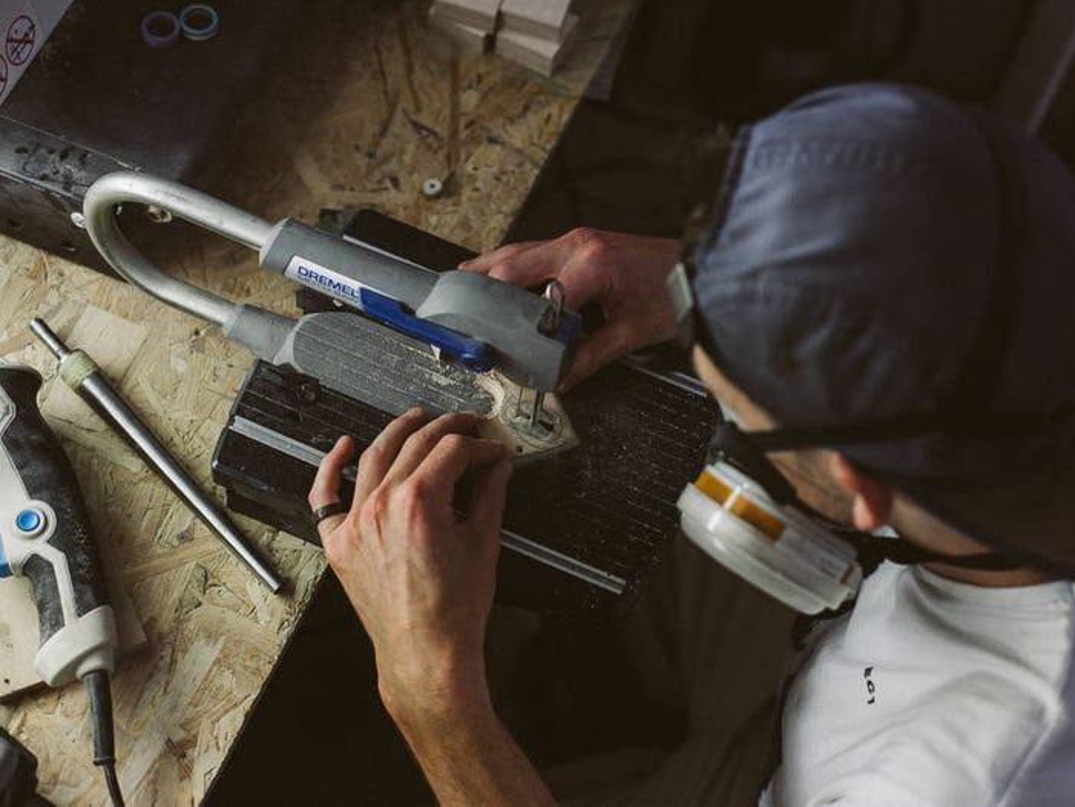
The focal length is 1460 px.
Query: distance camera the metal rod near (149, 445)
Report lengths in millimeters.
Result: 885 millimeters
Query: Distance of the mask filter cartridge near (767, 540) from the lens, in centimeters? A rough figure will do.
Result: 77 centimeters
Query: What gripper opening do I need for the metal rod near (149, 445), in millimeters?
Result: 13 millimeters
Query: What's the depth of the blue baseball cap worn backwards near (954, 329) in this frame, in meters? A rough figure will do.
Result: 0.64 meters
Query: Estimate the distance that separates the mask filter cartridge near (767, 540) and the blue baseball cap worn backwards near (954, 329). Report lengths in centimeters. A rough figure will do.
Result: 18 centimeters
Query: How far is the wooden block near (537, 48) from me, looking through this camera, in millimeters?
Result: 1028 millimeters
